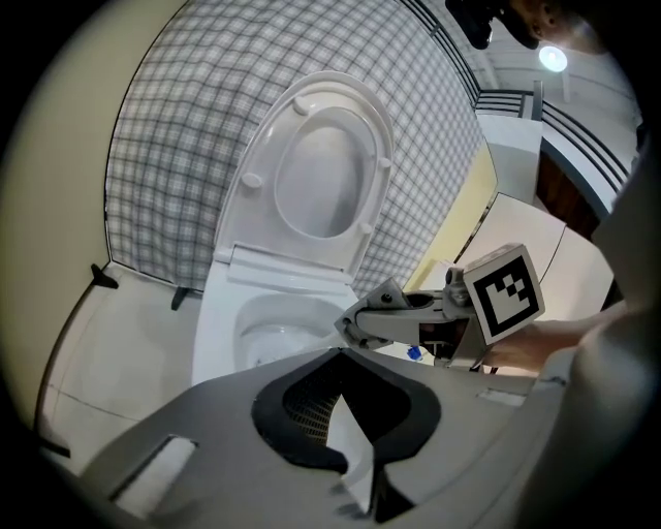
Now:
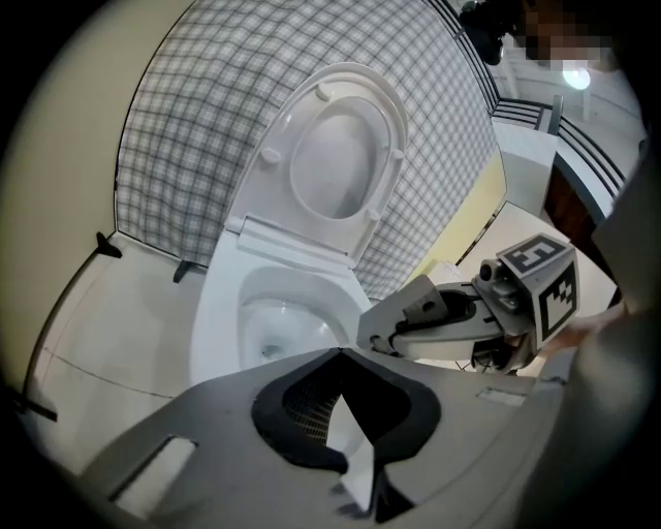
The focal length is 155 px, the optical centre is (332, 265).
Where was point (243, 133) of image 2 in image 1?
[226, 155]
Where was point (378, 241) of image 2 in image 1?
[374, 249]
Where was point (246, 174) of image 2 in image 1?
[230, 198]
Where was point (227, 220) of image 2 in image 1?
[217, 248]
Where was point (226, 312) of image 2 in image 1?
[222, 354]
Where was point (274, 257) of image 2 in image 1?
[267, 285]
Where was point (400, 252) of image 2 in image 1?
[397, 257]
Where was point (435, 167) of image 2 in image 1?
[424, 169]
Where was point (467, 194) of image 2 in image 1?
[459, 191]
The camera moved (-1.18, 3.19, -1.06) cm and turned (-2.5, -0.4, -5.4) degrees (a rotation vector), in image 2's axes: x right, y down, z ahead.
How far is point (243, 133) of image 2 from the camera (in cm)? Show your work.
Same point in image 1: (226, 155)
Lens distortion: too large to triangulate
Depth by eye ~ 39.7 cm
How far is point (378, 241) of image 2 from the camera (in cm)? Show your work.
Same point in image 1: (374, 249)
Lens distortion: small
With the camera's turn undone = (374, 249) rotated by (2.5, 0.4, 5.4) degrees = (377, 246)
Disparity in y = 246 - 241 = 5 px, too small to triangulate
Depth by eye ~ 88.1 cm
